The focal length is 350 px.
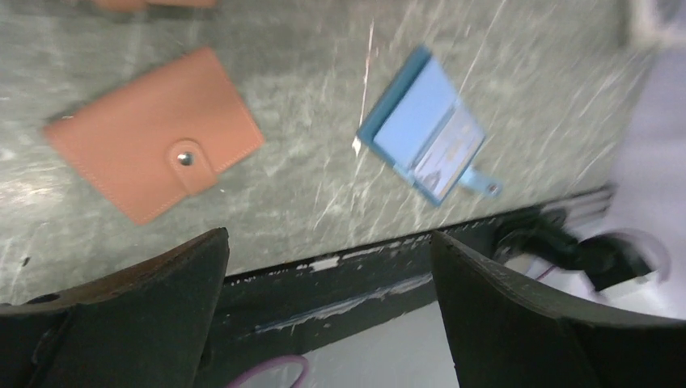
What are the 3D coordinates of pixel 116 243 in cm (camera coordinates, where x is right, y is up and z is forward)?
(-16.0, -3.4, 24.7)

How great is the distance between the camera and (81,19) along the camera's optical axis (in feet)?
0.631

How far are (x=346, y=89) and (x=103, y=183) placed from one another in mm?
191

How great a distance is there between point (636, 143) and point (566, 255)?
0.356 m

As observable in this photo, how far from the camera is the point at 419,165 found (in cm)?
36.5

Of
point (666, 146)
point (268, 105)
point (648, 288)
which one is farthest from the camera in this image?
point (666, 146)

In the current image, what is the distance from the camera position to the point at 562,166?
1.827 feet

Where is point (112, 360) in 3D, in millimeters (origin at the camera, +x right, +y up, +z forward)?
(-50, -36, 75)

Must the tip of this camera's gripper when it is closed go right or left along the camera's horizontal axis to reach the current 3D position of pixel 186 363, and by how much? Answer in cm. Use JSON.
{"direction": "left", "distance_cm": 4.4}

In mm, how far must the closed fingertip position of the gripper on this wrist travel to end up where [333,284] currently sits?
242

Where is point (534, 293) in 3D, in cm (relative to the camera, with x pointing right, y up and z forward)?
(4.6, -2.3, 8.2)

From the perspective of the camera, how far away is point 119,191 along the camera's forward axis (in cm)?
21.6

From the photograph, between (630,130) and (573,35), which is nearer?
(573,35)

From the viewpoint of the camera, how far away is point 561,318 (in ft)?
0.202

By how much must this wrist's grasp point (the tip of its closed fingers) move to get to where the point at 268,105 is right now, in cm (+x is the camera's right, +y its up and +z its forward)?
(-5.0, 8.7, 11.7)

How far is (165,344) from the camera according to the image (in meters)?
0.097

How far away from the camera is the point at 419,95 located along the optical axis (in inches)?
12.79

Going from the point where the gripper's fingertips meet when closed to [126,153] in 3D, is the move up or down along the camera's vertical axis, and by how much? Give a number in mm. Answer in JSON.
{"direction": "up", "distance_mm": 44}

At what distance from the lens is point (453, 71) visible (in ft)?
1.161

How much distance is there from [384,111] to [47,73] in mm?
240

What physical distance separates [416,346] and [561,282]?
1.304 ft

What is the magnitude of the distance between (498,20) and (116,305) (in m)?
0.411

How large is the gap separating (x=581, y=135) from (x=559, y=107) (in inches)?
4.10

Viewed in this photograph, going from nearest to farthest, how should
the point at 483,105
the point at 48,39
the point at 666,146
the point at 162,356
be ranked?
the point at 162,356, the point at 48,39, the point at 483,105, the point at 666,146

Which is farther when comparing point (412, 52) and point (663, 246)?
point (663, 246)

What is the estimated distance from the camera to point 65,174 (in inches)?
8.48
